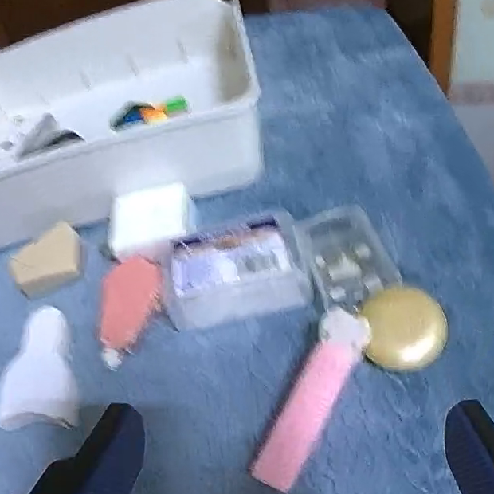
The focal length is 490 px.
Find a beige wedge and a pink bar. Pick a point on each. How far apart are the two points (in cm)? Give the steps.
Beige wedge: at (47, 258), depth ≈ 32.6 cm
Pink bar: at (310, 409), depth ≈ 24.7 cm
Gap across the image ≈ 20.5 cm
Depth gap = 32.6 − 24.7 = 7.9 cm
Straight-line distance = √(gap across the image² + depth gap²) = √(20.5² + 7.9²) = 22.0 cm
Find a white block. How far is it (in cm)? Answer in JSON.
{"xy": [150, 210], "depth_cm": 33.2}
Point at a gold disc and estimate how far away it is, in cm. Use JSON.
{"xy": [405, 330], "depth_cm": 27.0}
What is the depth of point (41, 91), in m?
0.48
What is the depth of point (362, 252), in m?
0.33
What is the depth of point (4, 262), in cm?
35.7
